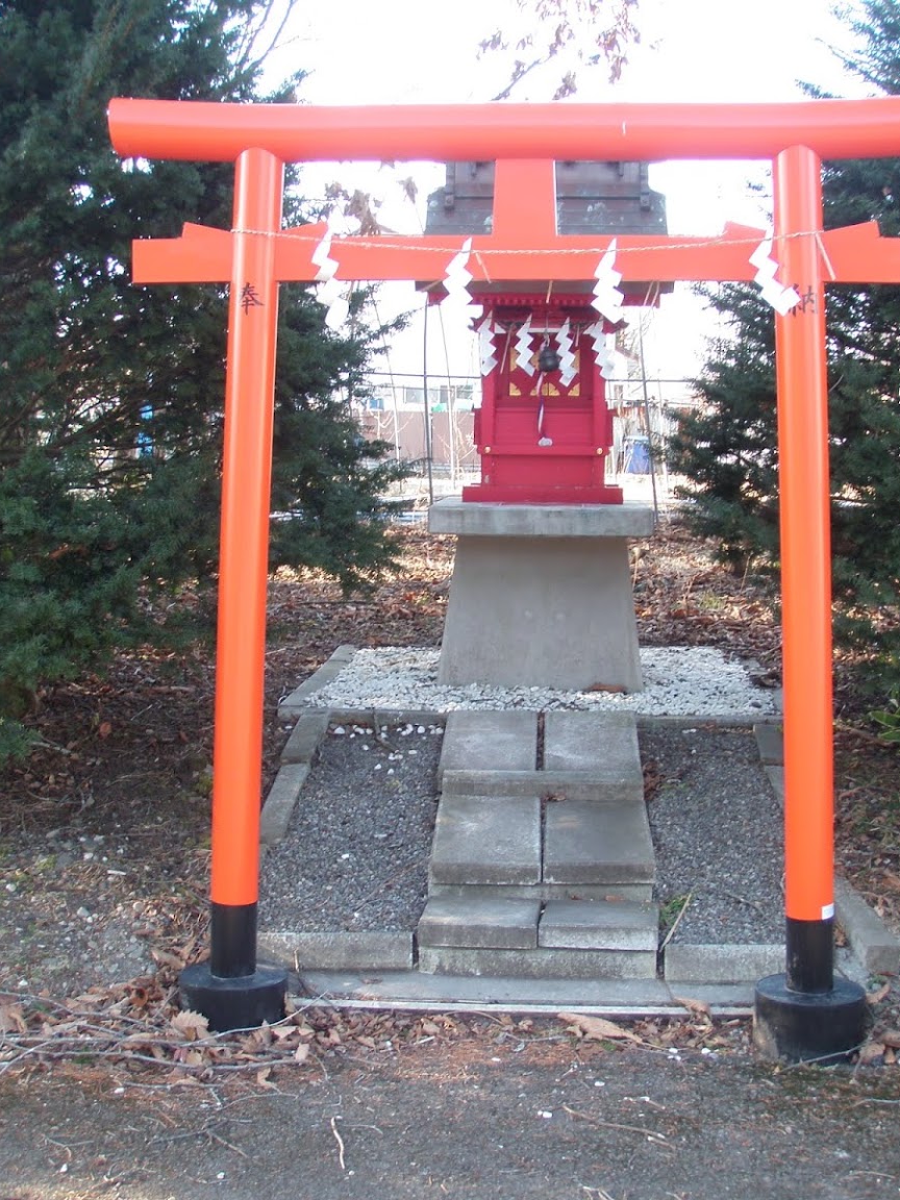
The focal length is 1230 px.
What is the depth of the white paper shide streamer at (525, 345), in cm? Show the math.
Endpoints: (526, 317), (529, 373)
Physical size ≈ 28.3 cm
Size in the image = √((529 − 526)² + (373 − 317)²) = 56 px
Distance from the camera = focal length × physical size / size in the image = 1230 × 28.3 / 56 = 621.6 cm
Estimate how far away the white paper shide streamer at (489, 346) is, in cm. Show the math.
Endpoints: (493, 319), (480, 375)
Physical size ≈ 28.7 cm
Size in the image = √((493 − 480)² + (375 − 319)²) = 57 px
Distance from the camera = focal length × physical size / size in the image = 1230 × 28.7 / 57 = 619.3 cm
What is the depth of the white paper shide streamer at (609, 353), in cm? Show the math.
Endpoints: (596, 320), (622, 379)
Physical size ≈ 28.7 cm
Size in the image = √((622 − 596)² + (379 − 320)²) = 64 px
Distance from the camera = focal length × physical size / size in the image = 1230 × 28.7 / 64 = 551.6 cm
